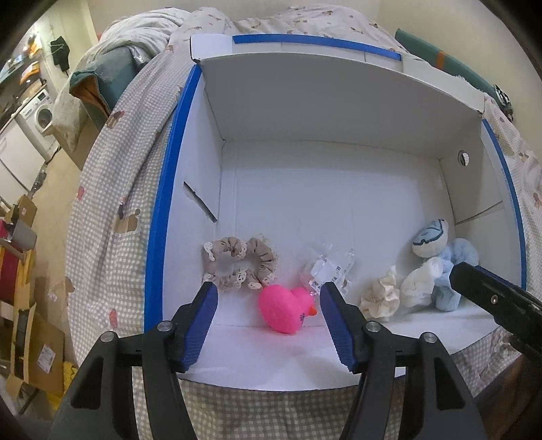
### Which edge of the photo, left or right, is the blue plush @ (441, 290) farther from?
left

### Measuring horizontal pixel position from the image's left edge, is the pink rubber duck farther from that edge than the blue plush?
no

